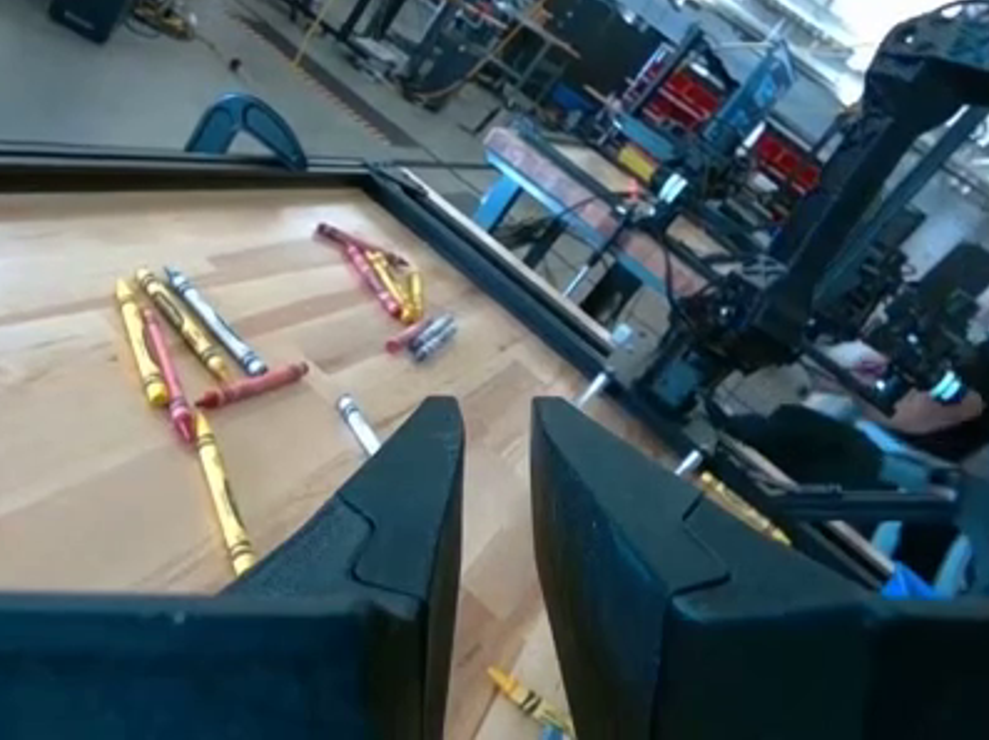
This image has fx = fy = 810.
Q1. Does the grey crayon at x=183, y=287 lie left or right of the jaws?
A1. Left

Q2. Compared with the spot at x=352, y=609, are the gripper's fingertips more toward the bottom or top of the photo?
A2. Top

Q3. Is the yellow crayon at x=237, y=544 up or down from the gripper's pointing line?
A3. Down

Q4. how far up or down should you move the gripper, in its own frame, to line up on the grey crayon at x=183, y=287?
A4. 95 millimeters down

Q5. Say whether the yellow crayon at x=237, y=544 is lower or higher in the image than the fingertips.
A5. Lower

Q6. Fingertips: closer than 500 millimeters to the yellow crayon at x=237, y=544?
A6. Yep

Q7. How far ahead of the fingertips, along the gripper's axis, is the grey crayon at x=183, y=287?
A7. 336 millimeters

